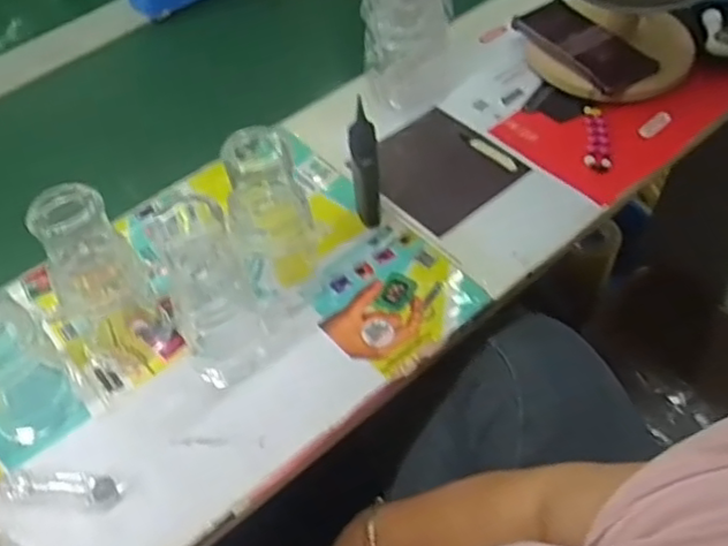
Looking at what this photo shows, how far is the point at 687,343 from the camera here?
3.752 ft

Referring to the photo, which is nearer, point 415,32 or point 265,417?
point 265,417

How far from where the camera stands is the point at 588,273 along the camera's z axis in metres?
1.20

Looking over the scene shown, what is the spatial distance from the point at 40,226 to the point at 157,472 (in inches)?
8.47

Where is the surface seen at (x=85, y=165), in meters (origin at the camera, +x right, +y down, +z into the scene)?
(-0.390, -0.151, 0.956)

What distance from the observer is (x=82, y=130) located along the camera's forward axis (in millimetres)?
941

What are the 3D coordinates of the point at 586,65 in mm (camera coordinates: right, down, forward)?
(251, -235, 800)

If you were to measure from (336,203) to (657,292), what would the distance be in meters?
0.66

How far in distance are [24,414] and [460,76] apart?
0.58 meters

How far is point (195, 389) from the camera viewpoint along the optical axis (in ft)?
2.01

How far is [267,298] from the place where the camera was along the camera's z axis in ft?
2.13

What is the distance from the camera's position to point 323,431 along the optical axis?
585 mm

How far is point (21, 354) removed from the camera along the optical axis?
0.53m

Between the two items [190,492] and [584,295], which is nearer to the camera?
[190,492]

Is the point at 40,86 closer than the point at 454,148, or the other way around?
the point at 454,148

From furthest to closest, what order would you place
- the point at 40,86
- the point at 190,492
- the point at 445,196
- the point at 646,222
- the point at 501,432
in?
the point at 646,222, the point at 40,86, the point at 445,196, the point at 501,432, the point at 190,492

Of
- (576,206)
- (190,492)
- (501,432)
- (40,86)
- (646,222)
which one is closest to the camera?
(190,492)

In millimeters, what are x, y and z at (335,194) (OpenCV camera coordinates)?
(-31, -86, 754)

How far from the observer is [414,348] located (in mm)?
628

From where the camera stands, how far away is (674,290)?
3.764 ft

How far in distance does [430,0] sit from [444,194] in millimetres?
208

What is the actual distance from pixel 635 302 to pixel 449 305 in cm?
64.8

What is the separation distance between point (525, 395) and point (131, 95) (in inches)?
25.65
